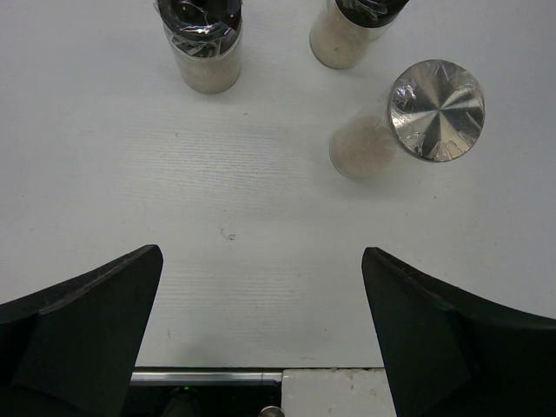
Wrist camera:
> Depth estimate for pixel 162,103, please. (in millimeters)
345 millimeters
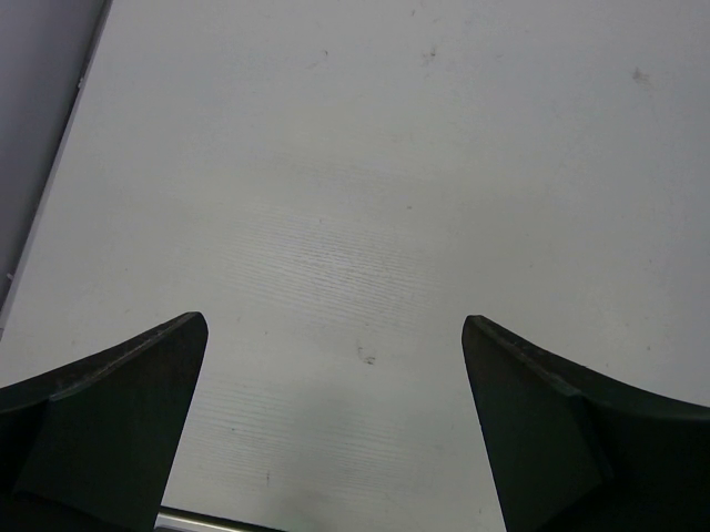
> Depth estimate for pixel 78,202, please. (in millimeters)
351 millimeters
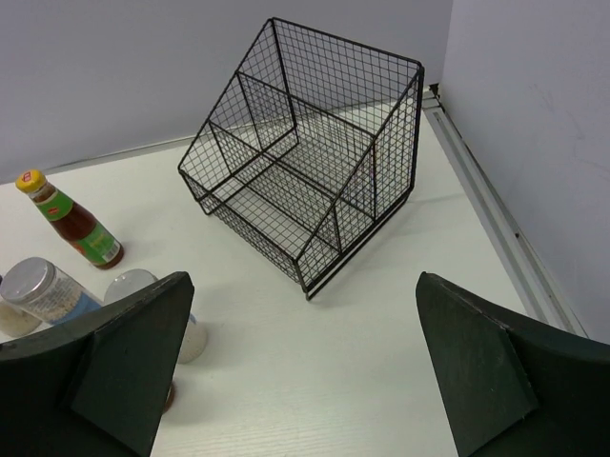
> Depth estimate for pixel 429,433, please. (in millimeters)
395 millimeters
